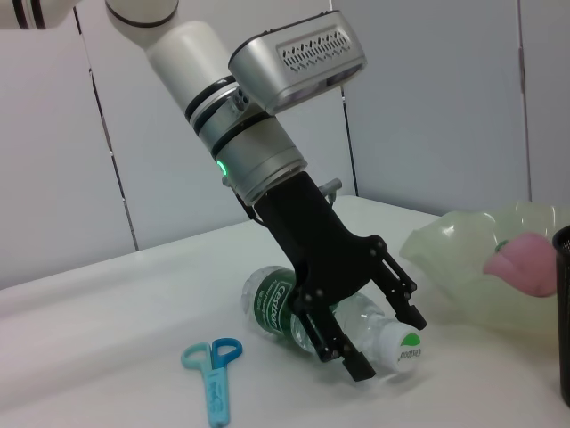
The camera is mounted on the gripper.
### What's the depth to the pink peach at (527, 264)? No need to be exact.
I'd say 0.47 m.

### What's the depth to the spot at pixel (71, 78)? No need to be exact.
I'd say 0.80 m.

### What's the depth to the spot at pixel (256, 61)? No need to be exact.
I'd say 0.32 m.

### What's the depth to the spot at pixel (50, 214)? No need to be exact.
I'd say 0.82 m.

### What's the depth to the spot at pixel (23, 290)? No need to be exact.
I'd say 0.76 m.

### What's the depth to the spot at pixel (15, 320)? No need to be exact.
I'd say 0.65 m.

